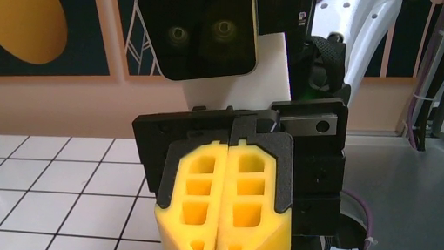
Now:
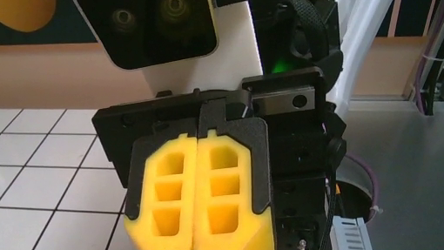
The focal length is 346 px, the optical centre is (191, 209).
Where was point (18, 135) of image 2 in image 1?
[23, 160]
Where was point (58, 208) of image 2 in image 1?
[59, 233]
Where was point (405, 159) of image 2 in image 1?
[398, 192]
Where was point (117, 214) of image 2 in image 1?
[116, 240]
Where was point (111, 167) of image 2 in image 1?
[113, 194]
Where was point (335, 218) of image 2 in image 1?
[332, 248]
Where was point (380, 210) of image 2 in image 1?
[374, 241]
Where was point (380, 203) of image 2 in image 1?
[374, 234]
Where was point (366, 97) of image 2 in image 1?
[360, 132]
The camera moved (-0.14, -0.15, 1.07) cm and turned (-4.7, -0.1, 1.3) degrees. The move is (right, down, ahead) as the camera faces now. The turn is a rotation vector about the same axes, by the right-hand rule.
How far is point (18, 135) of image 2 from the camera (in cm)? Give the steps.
In image 1: (23, 160)
Lens distortion: small
With the camera's turn undone = (23, 160) rotated by (4.7, 0.1, -1.3) degrees = (20, 135)
Disparity in x = 20 - 18 = 2 px, too small to triangulate
Depth by eye: about 66.1 cm
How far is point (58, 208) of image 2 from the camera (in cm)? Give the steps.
In image 1: (59, 233)
Lens distortion: small
With the camera's turn undone = (59, 233) rotated by (4.7, 0.1, -1.3) degrees = (60, 208)
Disparity in x = 60 - 58 = 2 px, too small to triangulate
Depth by eye: about 50.7 cm
